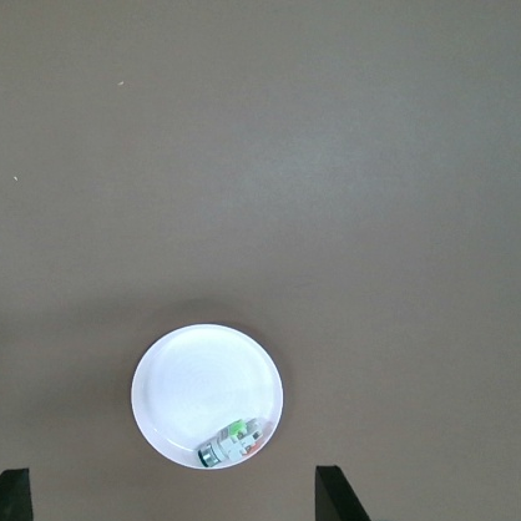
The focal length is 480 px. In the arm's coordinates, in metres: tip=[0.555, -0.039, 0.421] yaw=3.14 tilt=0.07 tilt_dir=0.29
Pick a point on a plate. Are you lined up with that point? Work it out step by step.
Plate: pixel (206, 377)
Going straight down, the gripper lands at: (217, 301)
Gap right in the image: about -0.015 m
Gap up in the image: about -0.093 m
Image right, in the arm's axes = (cos(yaw), sin(yaw)) = (cos(3.14), sin(3.14)) = (-1.000, 0.002)
Image up, in the arm's axes = (-sin(yaw), cos(yaw)) = (-0.002, -1.000)
Move = gap right * image right + gap up * image up = -0.015 * (-1.000, 0.002) + (-0.093) * (-0.002, -1.000) = (0.015, 0.093) m
New position = tip + move = (0.555, -0.039) + (0.015, 0.093) = (0.570, 0.054) m
Distance to move = sqrt(0.015^2 + 0.093^2) = 0.094 m
Lined up (within 0.02 m)? 0.094 >= 0.02, so no
